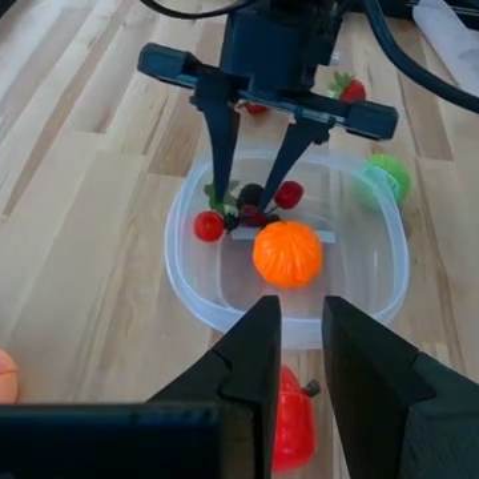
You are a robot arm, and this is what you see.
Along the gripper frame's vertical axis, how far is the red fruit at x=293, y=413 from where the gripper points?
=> The TCP, moving up or down in the end effector's frame to center on the red fruit at x=293, y=413, needs to go 12.2 centimeters down.
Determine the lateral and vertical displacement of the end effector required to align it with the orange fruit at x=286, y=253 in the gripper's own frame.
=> Move the gripper 0.1 centimeters to the right and 5.7 centimeters down.
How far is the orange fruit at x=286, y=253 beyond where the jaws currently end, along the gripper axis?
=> Approximately 19.5 centimeters.
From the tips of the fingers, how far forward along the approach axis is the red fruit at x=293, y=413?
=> 10.5 centimeters more.
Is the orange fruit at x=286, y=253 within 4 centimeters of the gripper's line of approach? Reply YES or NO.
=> NO
